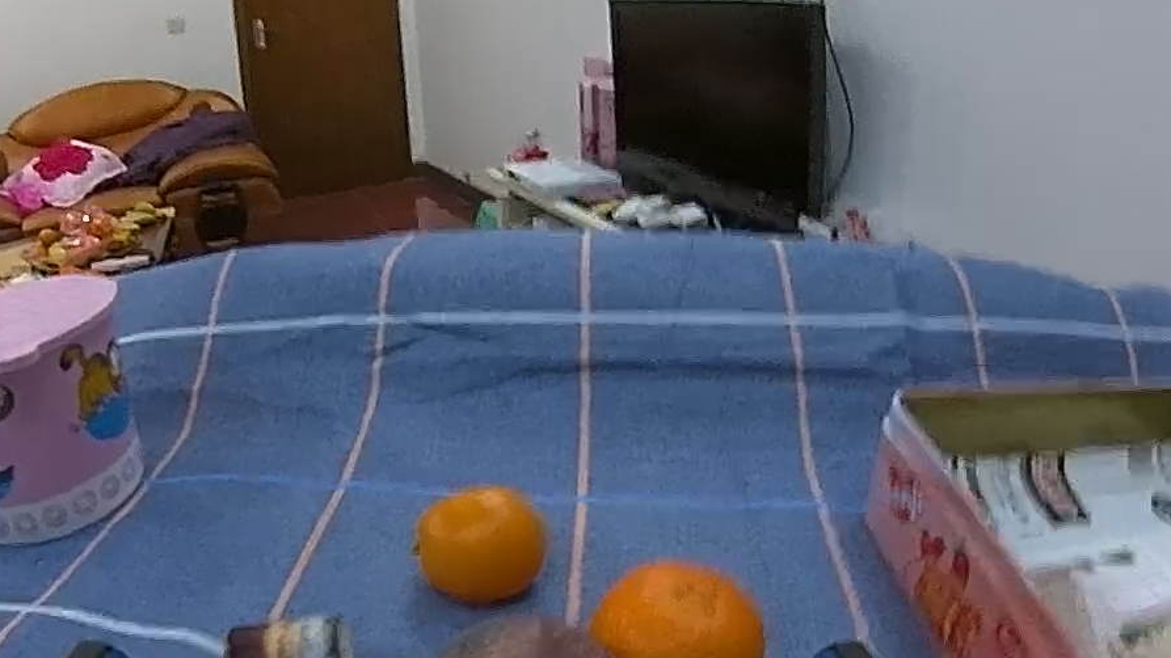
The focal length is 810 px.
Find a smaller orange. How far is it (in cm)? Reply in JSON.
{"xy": [479, 543], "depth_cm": 23.8}
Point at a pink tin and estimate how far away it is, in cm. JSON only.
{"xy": [988, 654], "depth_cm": 17.7}
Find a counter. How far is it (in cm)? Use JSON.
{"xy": [752, 366], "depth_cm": 31.9}
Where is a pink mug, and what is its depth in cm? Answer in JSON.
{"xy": [20, 431], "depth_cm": 26.6}
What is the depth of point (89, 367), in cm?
28.2
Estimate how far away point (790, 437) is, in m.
0.306
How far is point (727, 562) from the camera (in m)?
0.254
